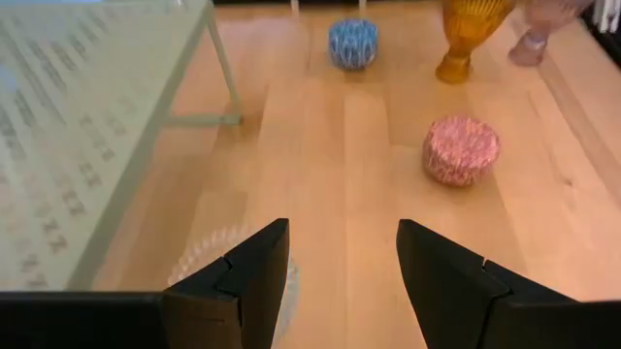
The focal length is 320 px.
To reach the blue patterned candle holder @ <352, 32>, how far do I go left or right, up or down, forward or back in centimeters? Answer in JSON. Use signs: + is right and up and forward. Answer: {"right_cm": 3.7, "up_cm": 9.2, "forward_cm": 33.0}
